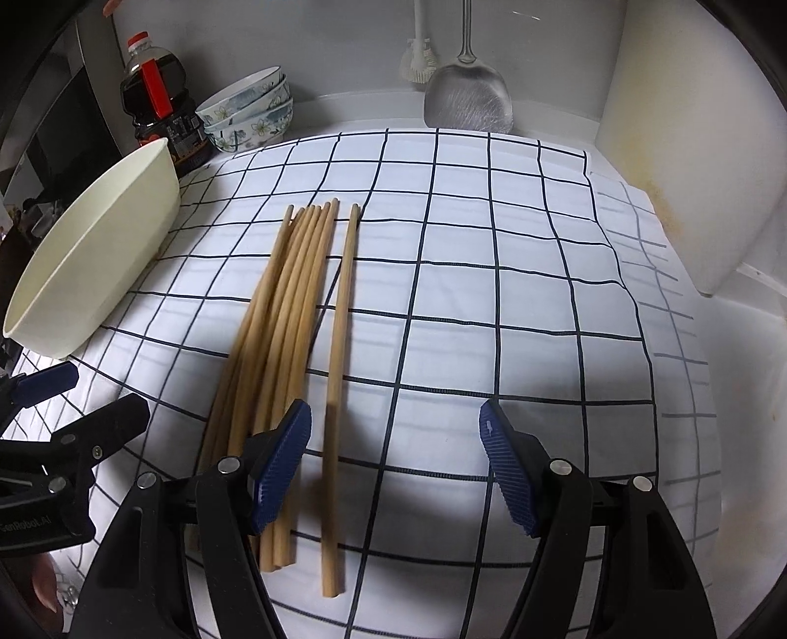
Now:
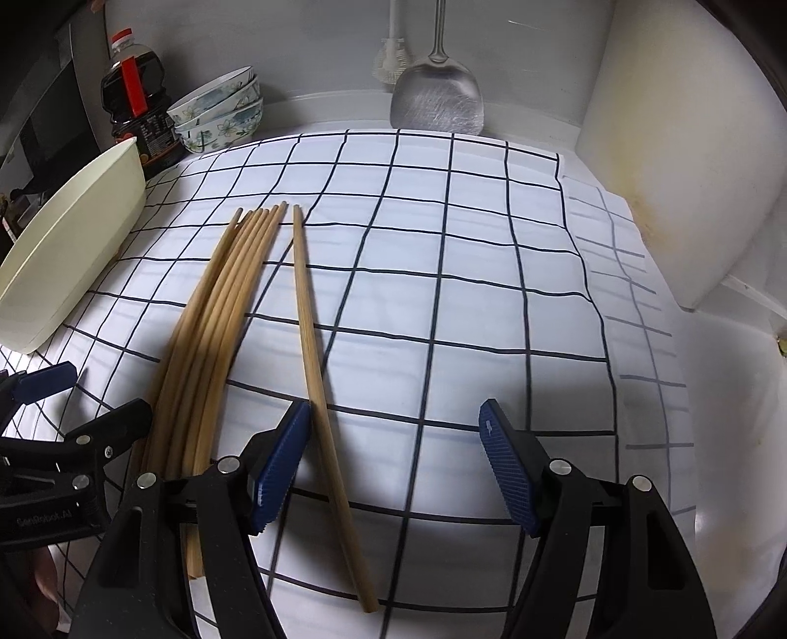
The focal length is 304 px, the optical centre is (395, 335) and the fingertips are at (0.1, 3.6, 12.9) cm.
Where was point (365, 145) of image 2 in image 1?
[407, 144]
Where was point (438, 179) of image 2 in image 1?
[481, 177]
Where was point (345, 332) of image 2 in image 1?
[418, 320]
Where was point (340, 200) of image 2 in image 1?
[391, 197]
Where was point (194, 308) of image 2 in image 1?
[262, 302]
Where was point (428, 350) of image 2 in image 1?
[495, 334]
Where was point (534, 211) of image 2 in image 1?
[569, 206]
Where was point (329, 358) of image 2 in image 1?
[407, 344]
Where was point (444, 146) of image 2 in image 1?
[481, 145]
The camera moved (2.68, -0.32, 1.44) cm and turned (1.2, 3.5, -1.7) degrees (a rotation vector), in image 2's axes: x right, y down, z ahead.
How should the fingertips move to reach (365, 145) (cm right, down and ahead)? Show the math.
Same point in image 1: (407, 144)
Lens distortion: too large to triangulate
Depth by eye ≈ 22.4 cm
Right of the camera ≈ -2.6 cm
Down from the camera ≈ -16.3 cm
From the fingertips = (right, down, depth) - fingertips = (-2.6, -16.3, 22.4) - (0.1, 3.6, 12.9) = (-2.7, -19.9, 9.5) cm
Between the fingers? no
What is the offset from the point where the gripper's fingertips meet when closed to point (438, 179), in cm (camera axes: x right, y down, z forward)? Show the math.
Same point in image 1: (481, 177)
Lens distortion: too large to triangulate
Depth by eye ≈ 21.2 cm
Right of the camera ≈ 3.4 cm
Down from the camera ≈ -12.1 cm
From the fingertips = (right, down, depth) - fingertips = (3.4, -12.1, 21.2) - (0.1, 3.6, 12.9) = (3.3, -15.7, 8.3) cm
Between the fingers? no
